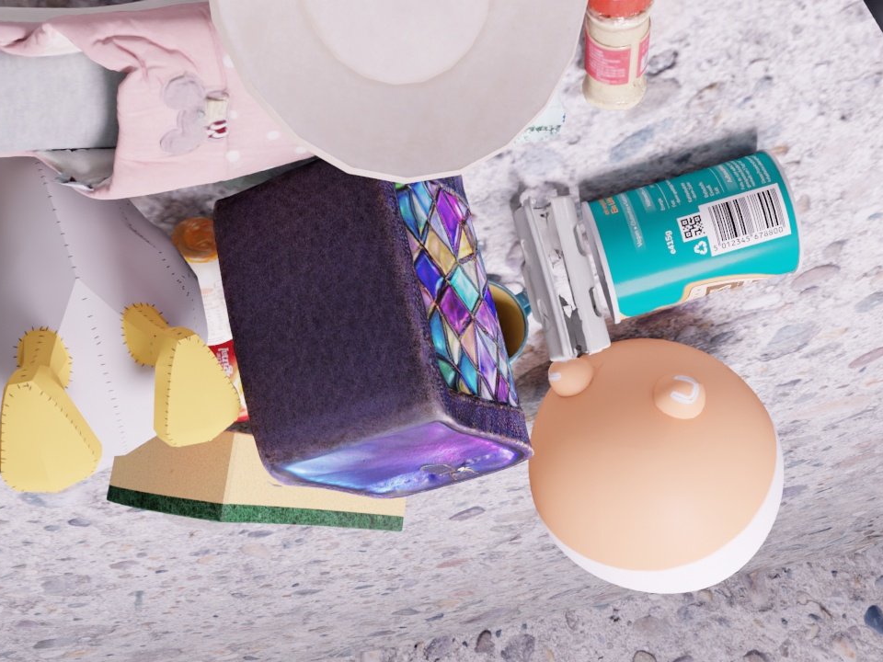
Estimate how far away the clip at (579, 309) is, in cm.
67.2
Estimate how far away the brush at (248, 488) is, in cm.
84.7
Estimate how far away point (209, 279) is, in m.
0.578
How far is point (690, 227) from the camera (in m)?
0.610
